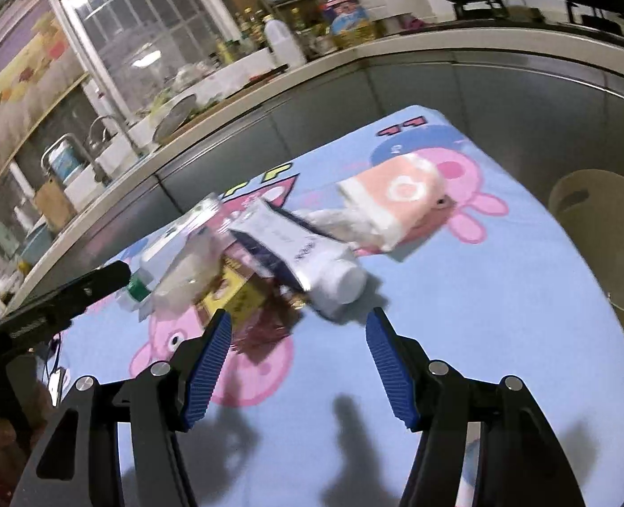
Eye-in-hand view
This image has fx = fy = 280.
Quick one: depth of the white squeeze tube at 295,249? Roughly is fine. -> The camera is 0.20m from the white squeeze tube at 295,249.
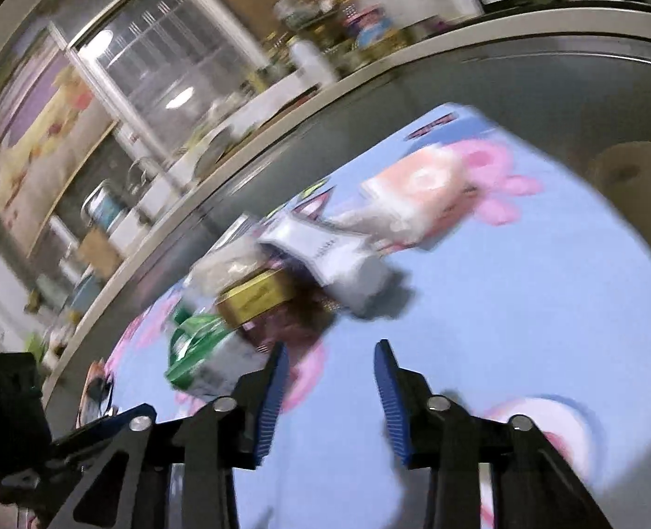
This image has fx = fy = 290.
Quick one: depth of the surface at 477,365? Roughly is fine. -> The camera is 0.14m from the surface at 477,365.
